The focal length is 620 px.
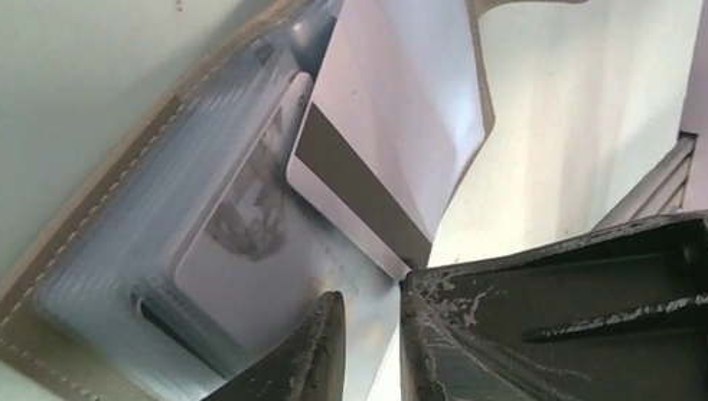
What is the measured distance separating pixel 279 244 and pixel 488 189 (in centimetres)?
14.8

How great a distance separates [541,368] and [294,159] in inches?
3.13

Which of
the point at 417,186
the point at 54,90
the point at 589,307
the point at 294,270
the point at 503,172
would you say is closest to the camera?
the point at 54,90

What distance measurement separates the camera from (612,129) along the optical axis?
14.83 inches

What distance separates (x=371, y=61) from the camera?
0.499 feet

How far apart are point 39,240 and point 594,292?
0.129 meters

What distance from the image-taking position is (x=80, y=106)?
0.115 meters

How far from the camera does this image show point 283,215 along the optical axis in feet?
0.426

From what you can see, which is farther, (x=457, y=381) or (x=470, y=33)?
(x=470, y=33)

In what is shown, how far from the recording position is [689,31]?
479 millimetres

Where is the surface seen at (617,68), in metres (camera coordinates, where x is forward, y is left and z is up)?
(0.359, -0.154, 0.077)

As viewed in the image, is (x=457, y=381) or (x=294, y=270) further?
(x=294, y=270)

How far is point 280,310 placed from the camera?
0.133 m

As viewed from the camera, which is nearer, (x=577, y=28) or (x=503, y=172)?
(x=503, y=172)

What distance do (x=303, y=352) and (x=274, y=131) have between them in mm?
45

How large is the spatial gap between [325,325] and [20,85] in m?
0.067

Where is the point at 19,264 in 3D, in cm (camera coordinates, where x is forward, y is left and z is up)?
(11.2, 6.0, -1.2)

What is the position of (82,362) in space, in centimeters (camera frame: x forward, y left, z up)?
(12.4, 5.4, -3.3)

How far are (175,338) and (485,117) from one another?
0.479 feet

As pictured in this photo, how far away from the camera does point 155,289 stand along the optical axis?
0.107 m

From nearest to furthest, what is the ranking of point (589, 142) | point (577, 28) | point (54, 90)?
point (54, 90) → point (577, 28) → point (589, 142)

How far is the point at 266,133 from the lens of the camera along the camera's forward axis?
0.122 m

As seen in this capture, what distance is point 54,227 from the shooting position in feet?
0.378
